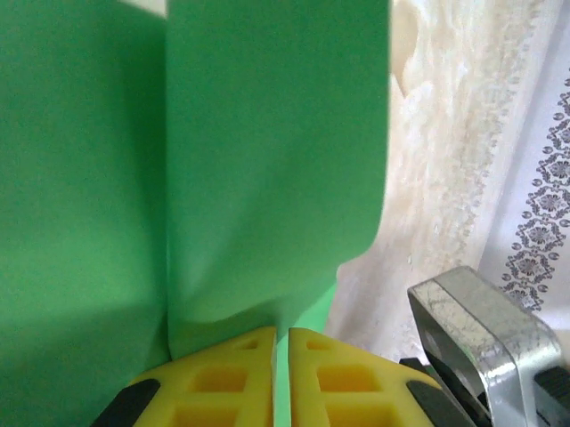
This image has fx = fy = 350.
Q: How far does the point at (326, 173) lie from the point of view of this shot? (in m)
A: around 0.08 meters
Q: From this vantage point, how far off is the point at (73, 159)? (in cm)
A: around 5 centimeters
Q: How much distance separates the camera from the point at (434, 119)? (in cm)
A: around 17 centimeters
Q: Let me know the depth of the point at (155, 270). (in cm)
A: around 6 centimeters
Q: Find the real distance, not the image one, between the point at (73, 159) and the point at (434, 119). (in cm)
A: around 17 centimeters
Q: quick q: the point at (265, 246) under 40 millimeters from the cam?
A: nope
